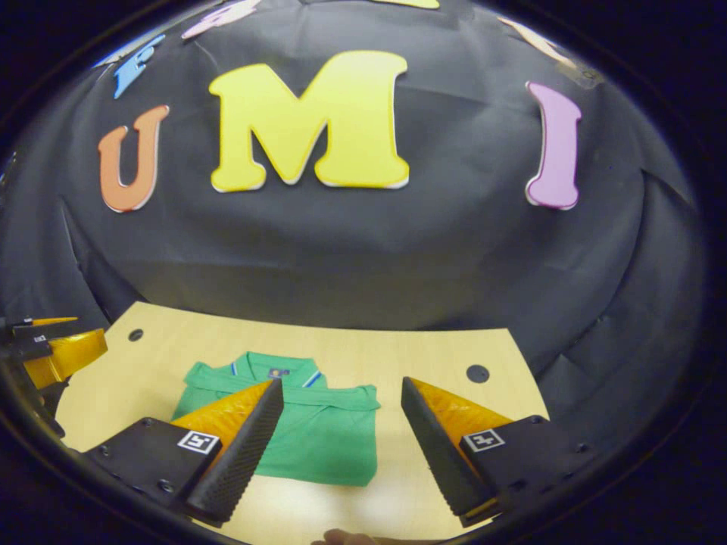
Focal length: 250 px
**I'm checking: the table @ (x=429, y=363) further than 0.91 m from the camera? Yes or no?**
No.

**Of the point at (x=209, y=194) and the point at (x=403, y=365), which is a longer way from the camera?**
The point at (x=403, y=365).

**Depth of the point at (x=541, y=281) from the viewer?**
0.461 m.

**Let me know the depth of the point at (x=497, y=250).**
0.424 m.

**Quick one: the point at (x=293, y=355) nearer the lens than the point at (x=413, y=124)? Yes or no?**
No.

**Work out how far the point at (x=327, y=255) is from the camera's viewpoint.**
0.435 m.

